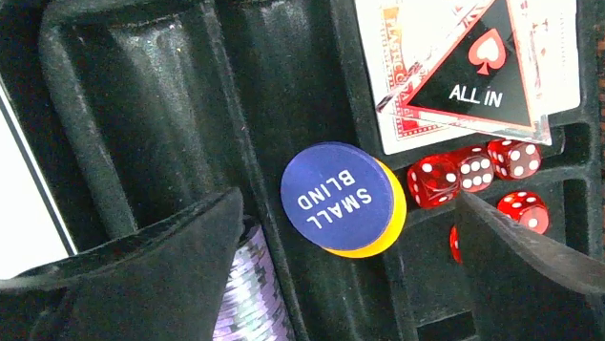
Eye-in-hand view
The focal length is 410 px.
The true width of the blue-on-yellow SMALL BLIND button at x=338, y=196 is 5.4cm.
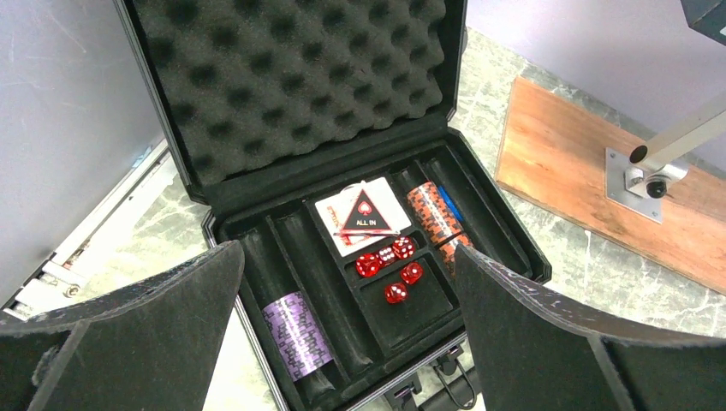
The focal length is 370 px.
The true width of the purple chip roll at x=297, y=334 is 3.7cm.
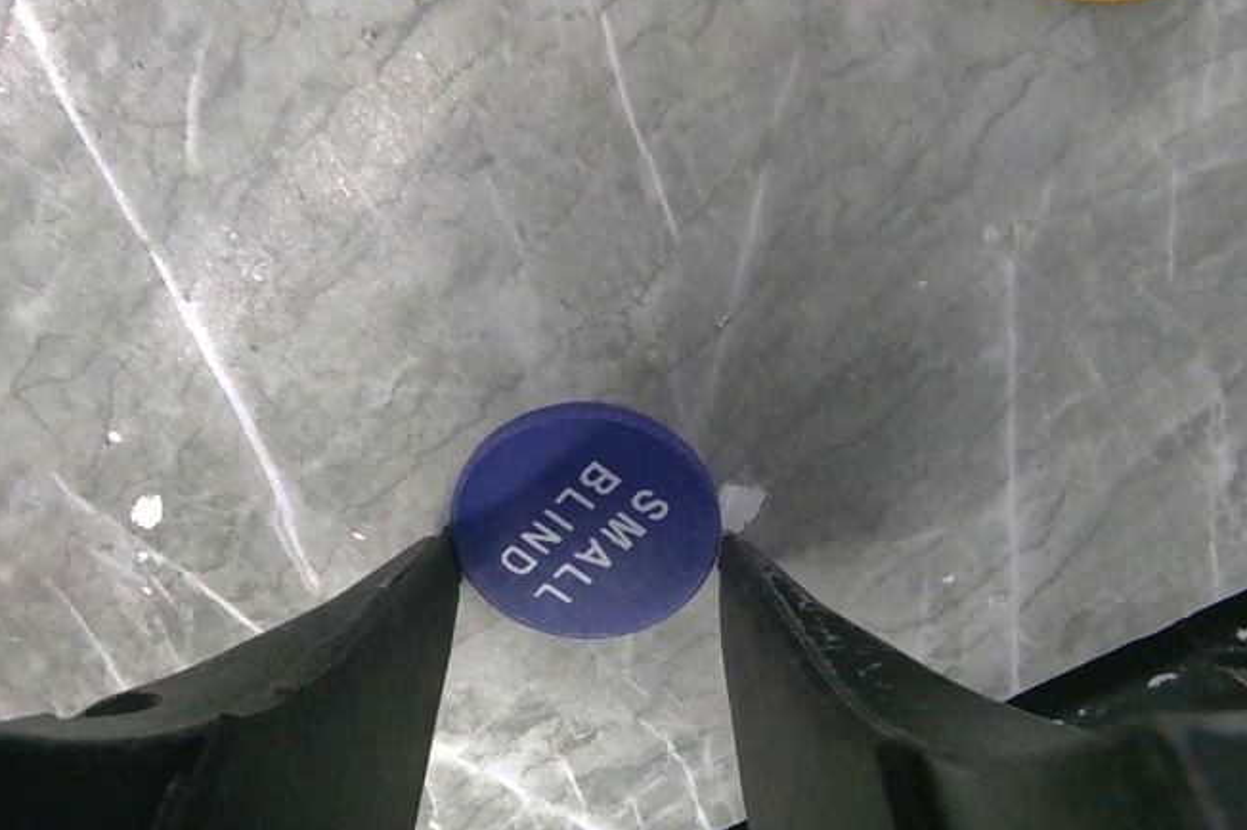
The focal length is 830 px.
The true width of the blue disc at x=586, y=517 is 4.7cm.
